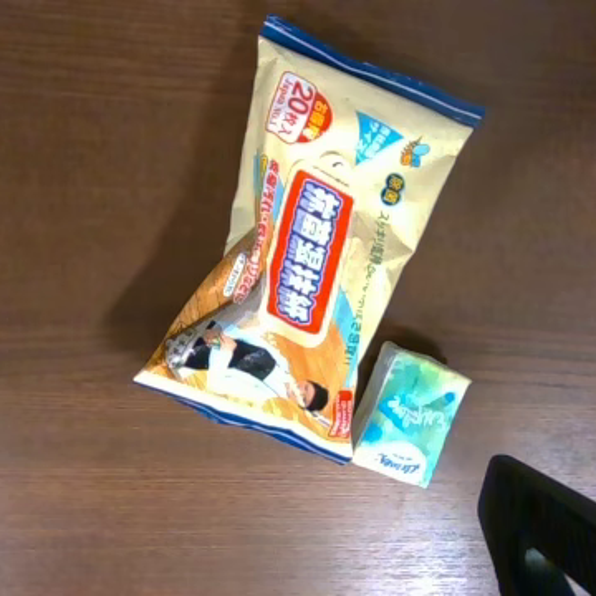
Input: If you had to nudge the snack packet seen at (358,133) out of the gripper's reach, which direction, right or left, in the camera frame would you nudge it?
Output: Right.
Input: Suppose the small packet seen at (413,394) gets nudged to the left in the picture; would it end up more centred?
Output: Yes.
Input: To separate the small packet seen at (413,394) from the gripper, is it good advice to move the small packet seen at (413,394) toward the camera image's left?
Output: No.
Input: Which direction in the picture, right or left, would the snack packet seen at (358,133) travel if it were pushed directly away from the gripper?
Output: Right.
